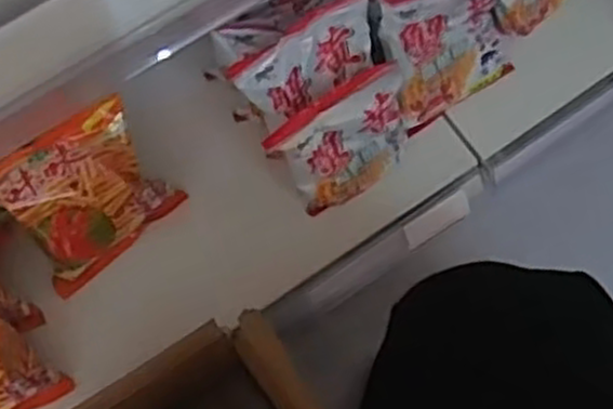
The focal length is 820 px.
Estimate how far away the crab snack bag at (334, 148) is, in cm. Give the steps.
Edge pixels: (268, 157), (396, 69)
True size ≈ 13.5 cm
Size in the image = sqrt((396 - 268)^2 + (157 - 69)^2) = 155 px
Distance from the camera = focal length * true size / size in the image = 820 * 13.5 / 155 = 71.4 cm
